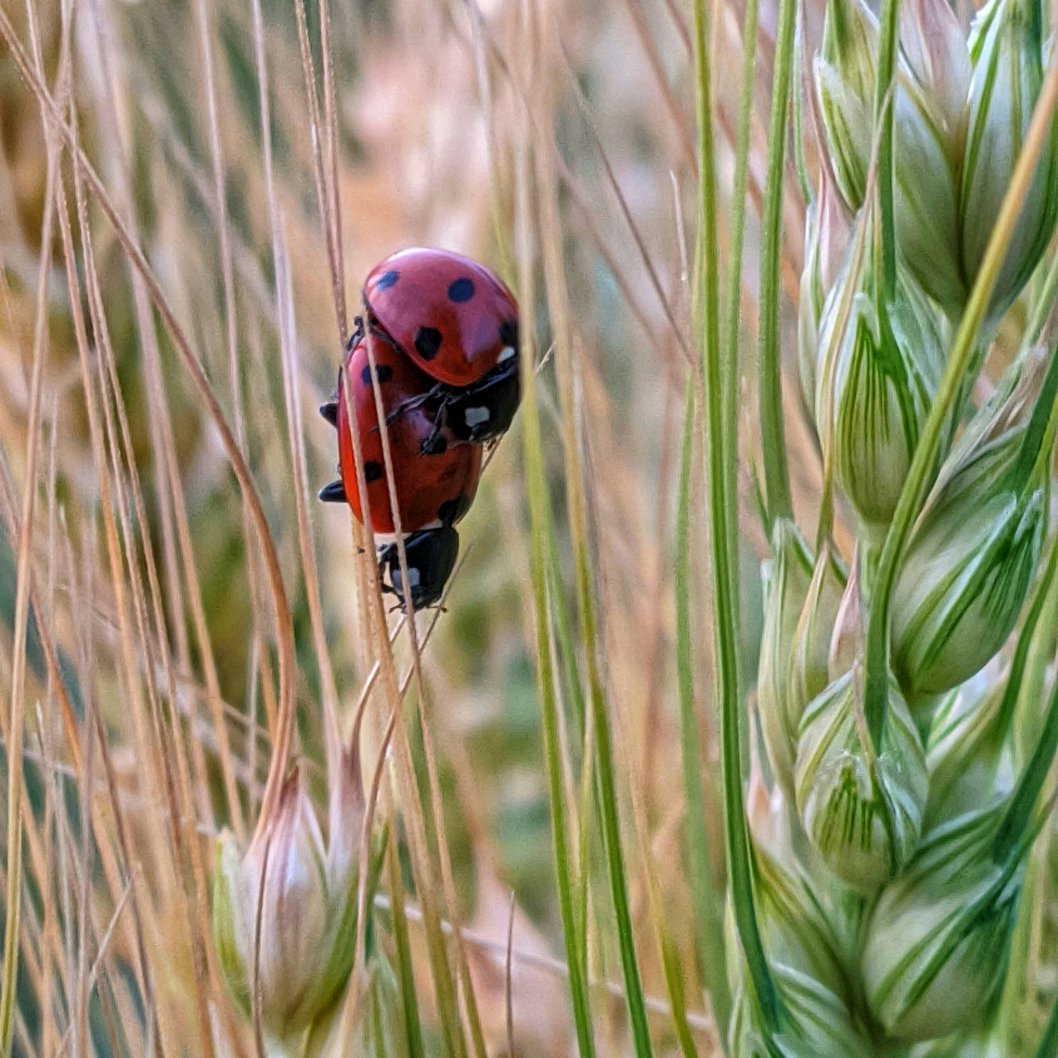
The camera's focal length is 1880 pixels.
| measured depth of the mating ladybug pair | 6.6 centimetres |
| the ladybug at (410, 444) z-depth | 6.4 centimetres |
| which nearer pixel (227, 595) vs pixel (894, 398) | pixel (894, 398) |
| the upper ladybug at (443, 313) depth estimate | 6.6 centimetres |
| pixel (1054, 322) distance to camera | 4.5 centimetres |
